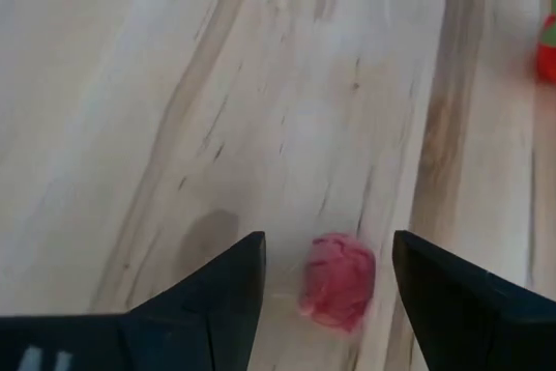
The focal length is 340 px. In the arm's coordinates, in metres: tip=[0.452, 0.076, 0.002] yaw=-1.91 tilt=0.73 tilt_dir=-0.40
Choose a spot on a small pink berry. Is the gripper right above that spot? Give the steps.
Small pink berry: pixel (339, 280)
Spot straight below the gripper: (334, 245)
Error right in the picture ≈ -0.001 m
Error up in the picture ≈ -0.012 m
Picture right, in the arm's axes = (cos(yaw), sin(yaw)) = (cos(-1.91), sin(-1.91)) = (-0.333, -0.943)
Picture up, in the arm's axes = (-sin(yaw), cos(yaw)) = (0.943, -0.333)
Move = error right · picture right + error up · picture up = -0.001 · (-0.333, -0.943) + (-0.012) · (0.943, -0.333) = (-0.011, 0.005) m
Target = tip + move = (0.452, 0.076) + (-0.011, 0.005) = (0.441, 0.081) m
Length of the move = √((-0.011)² + 0.005²) = 0.012 m
Lined up (within 0.02 m)? 0.012 < 0.02, so yes
